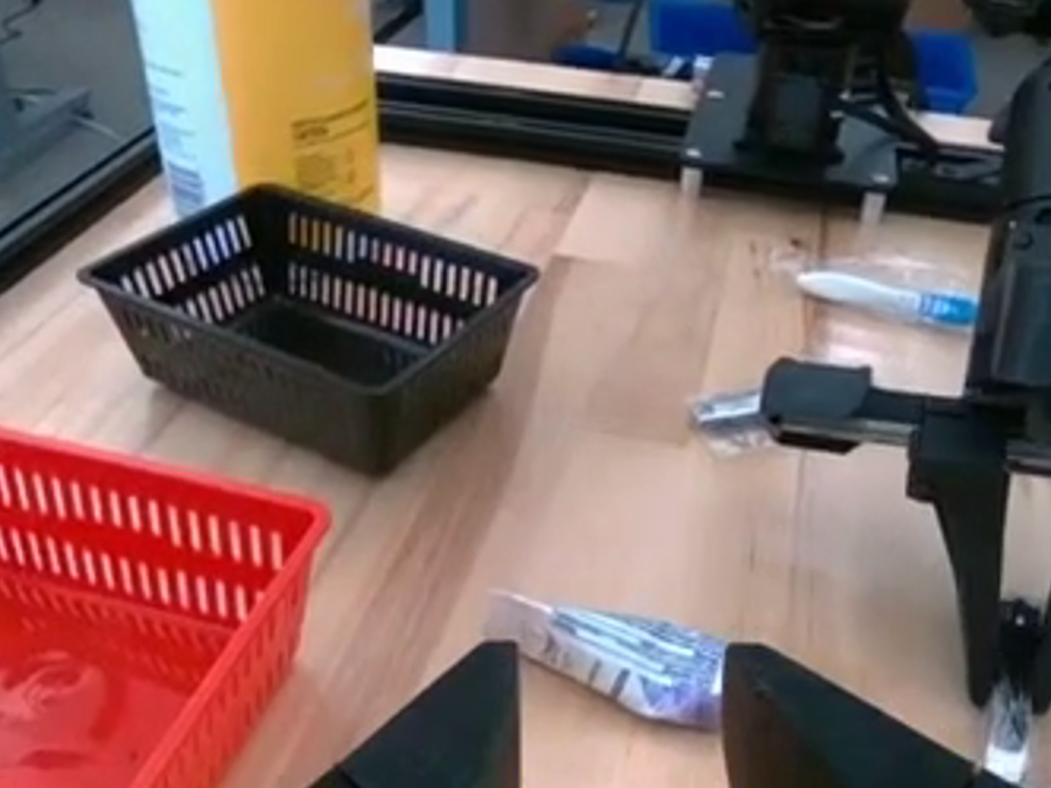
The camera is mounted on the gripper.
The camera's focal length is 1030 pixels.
More than 29 cm wide: is that true of the black basket @ x=318, y=318? -> No.
Which object lies further away from the lens, the white toothpaste tube @ x=641, y=662 or the black basket @ x=318, y=318? -> black basket
